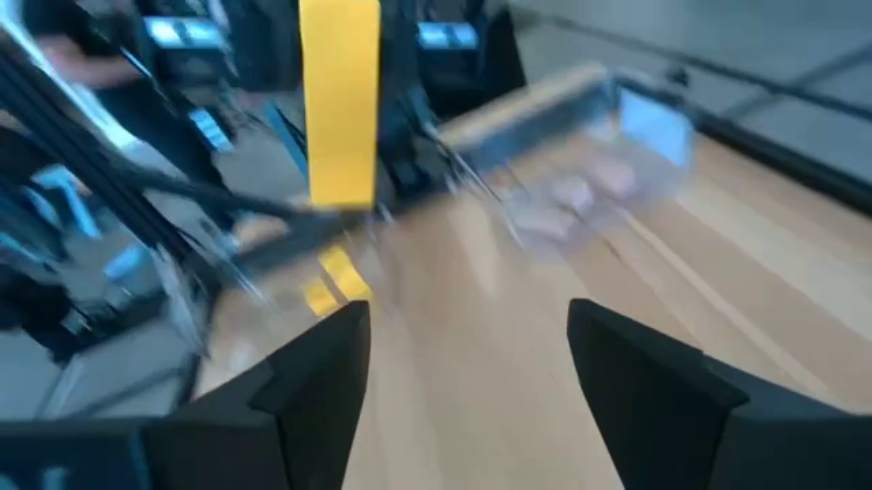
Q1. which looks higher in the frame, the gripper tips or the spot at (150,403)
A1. The gripper tips.

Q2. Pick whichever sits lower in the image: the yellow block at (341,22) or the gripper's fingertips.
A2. The gripper's fingertips.

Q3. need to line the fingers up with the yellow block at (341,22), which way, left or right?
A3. Left.

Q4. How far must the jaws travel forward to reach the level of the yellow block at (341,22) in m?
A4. ~0.080 metres.

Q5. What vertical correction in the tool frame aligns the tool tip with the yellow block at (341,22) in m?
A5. 0.074 metres up.

